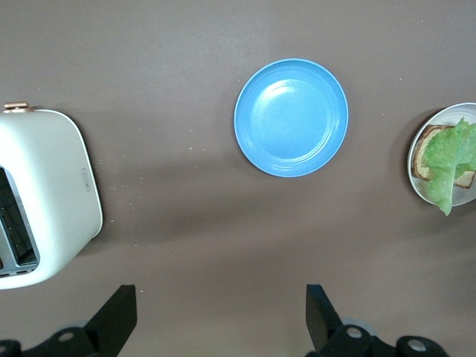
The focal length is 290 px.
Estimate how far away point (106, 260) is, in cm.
54.8
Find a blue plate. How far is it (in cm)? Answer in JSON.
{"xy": [291, 111], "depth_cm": 50.0}
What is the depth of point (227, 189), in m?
0.533
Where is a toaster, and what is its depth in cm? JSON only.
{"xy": [50, 204], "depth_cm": 36.4}
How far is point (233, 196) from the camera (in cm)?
53.8
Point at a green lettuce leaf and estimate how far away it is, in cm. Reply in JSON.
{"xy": [450, 152], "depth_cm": 50.6}
